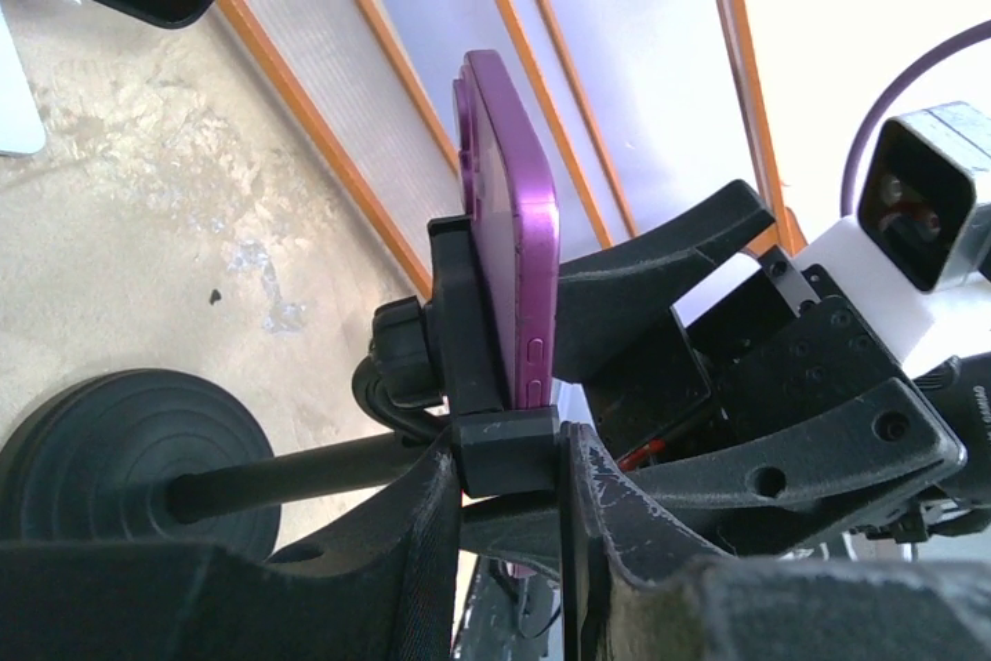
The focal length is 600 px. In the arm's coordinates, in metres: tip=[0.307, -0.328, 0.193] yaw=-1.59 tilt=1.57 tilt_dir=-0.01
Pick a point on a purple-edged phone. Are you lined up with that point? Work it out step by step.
Purple-edged phone: at (508, 185)
Going straight down, the gripper lands at: (58, 561)
Error right in the image ~ -0.062 m, ignoring height (the point only appears right of the landing spot because of the viewpoint)
Error up in the image ~ 0.006 m
Image right, in the arm's axes = (cos(yaw), sin(yaw)) = (cos(-1.59), sin(-1.59)) = (-0.019, -1.000)
Image up, in the arm's axes = (-sin(yaw), cos(yaw)) = (1.000, -0.019)
Move = error right * image right + error up * image up = -0.062 * (-0.019, -1.000) + 0.006 * (1.000, -0.019) = (0.007, 0.062) m
New position = tip + move = (0.307, -0.328) + (0.007, 0.062) = (0.314, -0.266) m
Length of the move = sqrt(0.007**2 + 0.062**2) = 0.062 m
Lined up (within 0.02 m)? 0.062 >= 0.02, so no
